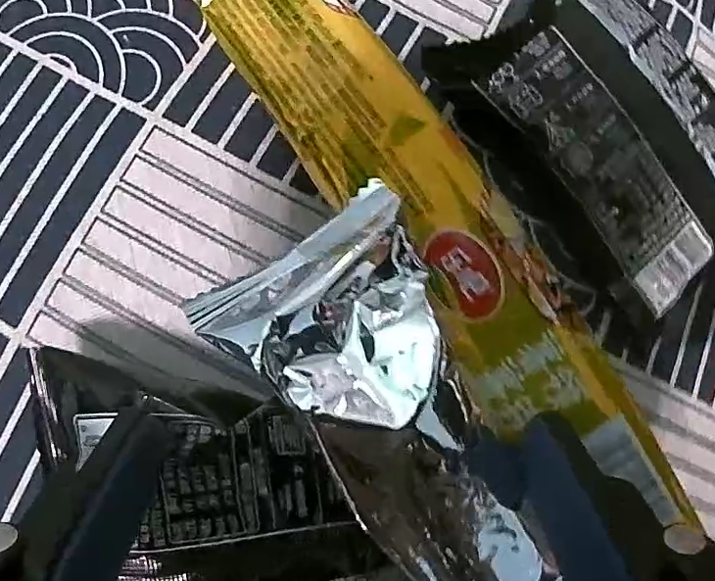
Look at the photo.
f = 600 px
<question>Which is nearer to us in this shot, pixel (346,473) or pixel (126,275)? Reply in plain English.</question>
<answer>Pixel (346,473) and pixel (126,275) differ in depth, and the closer of them is pixel (346,473).</answer>
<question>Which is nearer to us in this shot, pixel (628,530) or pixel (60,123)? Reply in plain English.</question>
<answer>Pixel (628,530) and pixel (60,123) differ in depth, and the closer of them is pixel (628,530).</answer>
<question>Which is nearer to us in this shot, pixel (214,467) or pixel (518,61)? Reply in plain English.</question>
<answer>Pixel (214,467) and pixel (518,61) differ in depth, and the closer of them is pixel (214,467).</answer>
